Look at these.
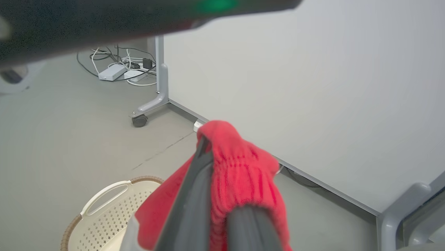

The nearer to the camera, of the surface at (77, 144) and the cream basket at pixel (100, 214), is the cream basket at pixel (100, 214).
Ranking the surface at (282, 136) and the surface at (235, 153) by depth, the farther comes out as the surface at (282, 136).
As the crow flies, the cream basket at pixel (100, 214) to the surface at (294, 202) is 0.591 m.
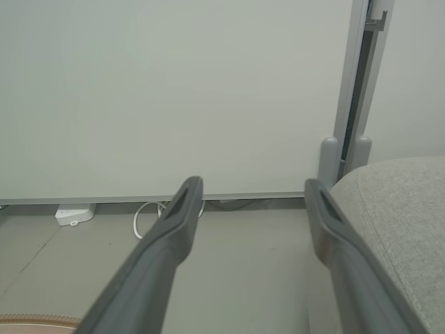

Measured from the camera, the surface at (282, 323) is 0.489 m away.
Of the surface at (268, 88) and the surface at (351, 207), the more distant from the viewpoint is the surface at (268, 88).
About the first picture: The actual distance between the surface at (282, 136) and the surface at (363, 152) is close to 0.238 m.
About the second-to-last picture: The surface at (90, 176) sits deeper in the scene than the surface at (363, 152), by 0.085 m.
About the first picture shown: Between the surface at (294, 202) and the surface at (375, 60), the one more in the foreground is the surface at (375, 60).
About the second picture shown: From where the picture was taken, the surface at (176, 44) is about 0.528 m away.
